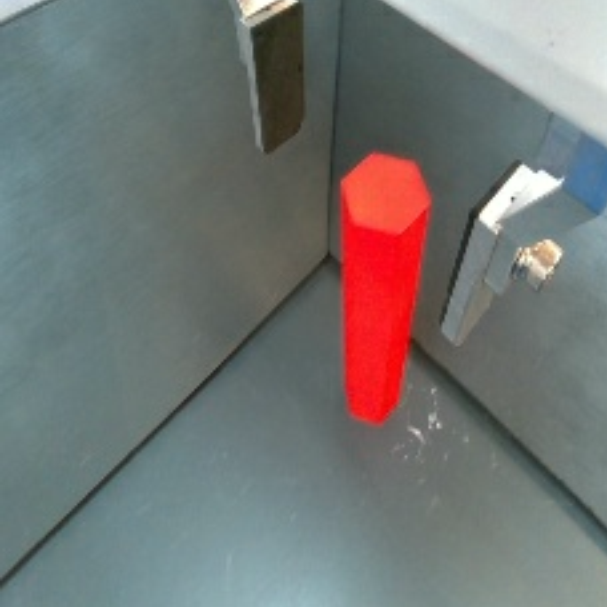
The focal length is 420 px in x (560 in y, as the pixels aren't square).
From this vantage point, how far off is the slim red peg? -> Approximately 0.188 metres
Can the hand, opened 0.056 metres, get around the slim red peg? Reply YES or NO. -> YES
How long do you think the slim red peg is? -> Approximately 0.151 metres
